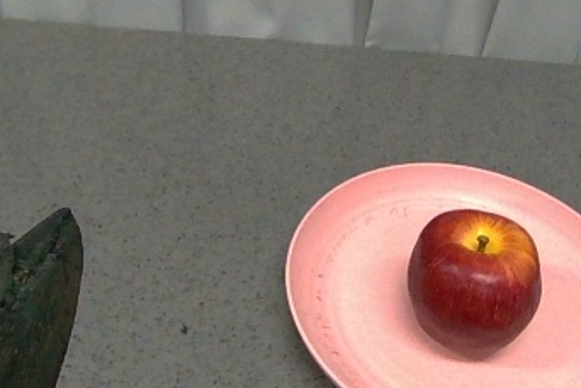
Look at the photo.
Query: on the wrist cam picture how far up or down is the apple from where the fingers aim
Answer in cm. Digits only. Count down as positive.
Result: 19.8
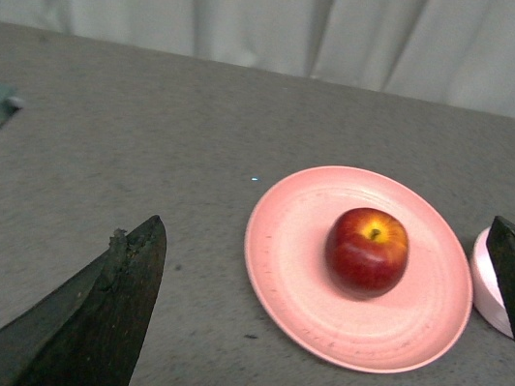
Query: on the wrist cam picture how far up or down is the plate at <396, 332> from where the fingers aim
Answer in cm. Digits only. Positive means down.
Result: 25.0
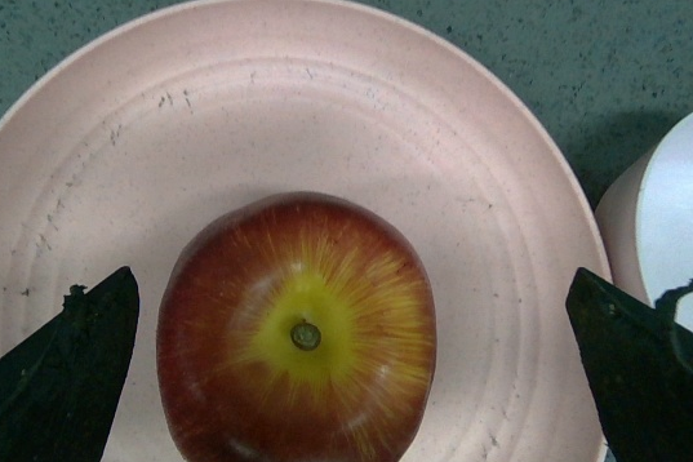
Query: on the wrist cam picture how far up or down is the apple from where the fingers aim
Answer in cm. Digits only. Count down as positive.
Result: 1.7
